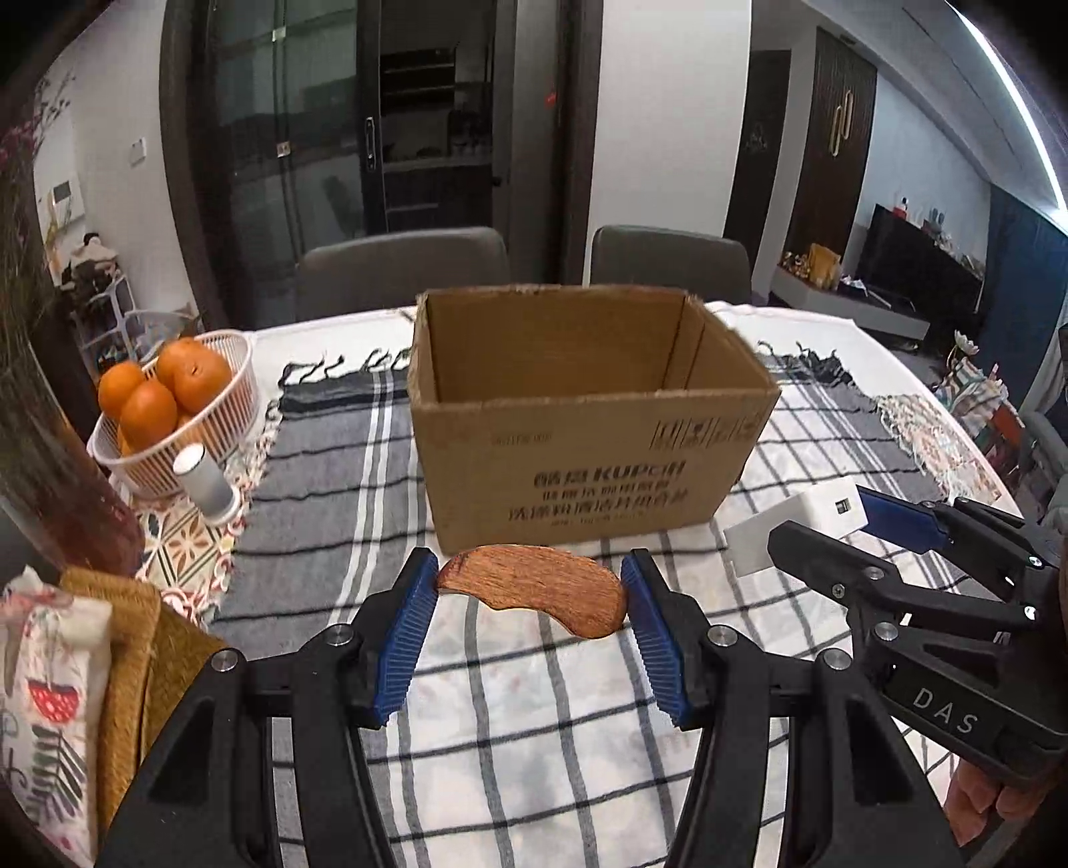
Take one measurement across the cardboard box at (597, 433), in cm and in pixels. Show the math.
Real size ≈ 20.3 cm
Edges: (583, 288), (607, 536)
Size in pixels = √((607 − 583)² + (536 − 288)²) = 249 px
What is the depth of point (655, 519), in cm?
31.5
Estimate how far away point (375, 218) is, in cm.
124.6
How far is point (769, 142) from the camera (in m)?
1.973
